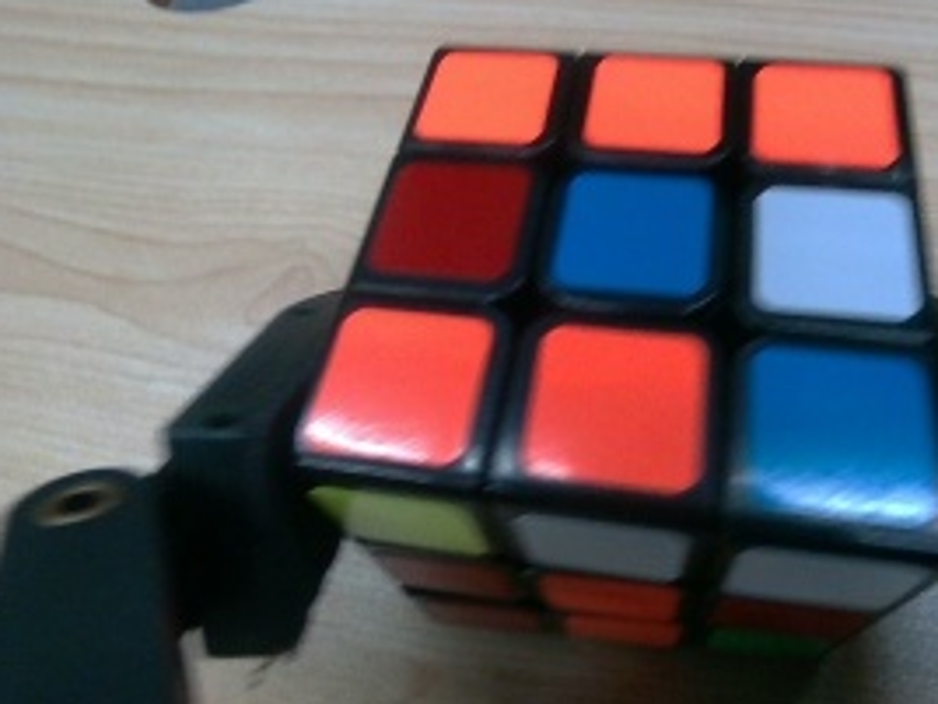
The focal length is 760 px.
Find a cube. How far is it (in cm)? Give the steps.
Position in the image: (642, 344)
Edges: (334, 337), (932, 365)
Size in the image = √((932 − 334)² + (365 − 337)²) = 599 px
Physical size ≈ 5.0 cm
Depth = focal length × physical size / size in the image = 760 × 5.0 / 599 = 6.3 cm
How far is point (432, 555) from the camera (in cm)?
7.2
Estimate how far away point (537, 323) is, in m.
0.066
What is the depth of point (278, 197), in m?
0.159
